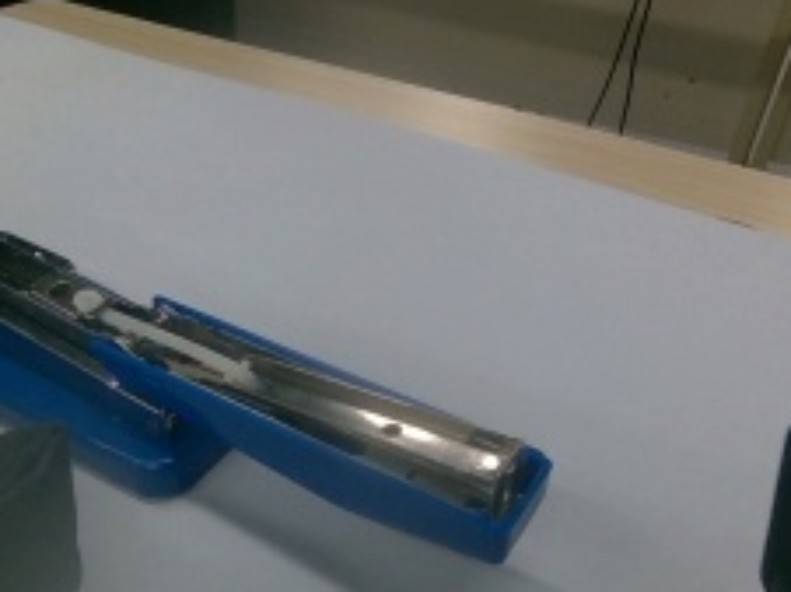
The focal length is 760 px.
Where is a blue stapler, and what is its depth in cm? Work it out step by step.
Location: (173, 390)
Opposite edges: (149, 495), (222, 324)
Apparent span = sqrt((222 - 149)^2 + (495 - 324)^2) = 186 px
Actual span: about 4.6 cm
Depth = focal length * actual span / apparent span = 760 * 4.6 / 186 = 18.8 cm
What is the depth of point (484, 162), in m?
0.331
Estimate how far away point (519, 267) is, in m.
0.271
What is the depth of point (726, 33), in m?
1.199
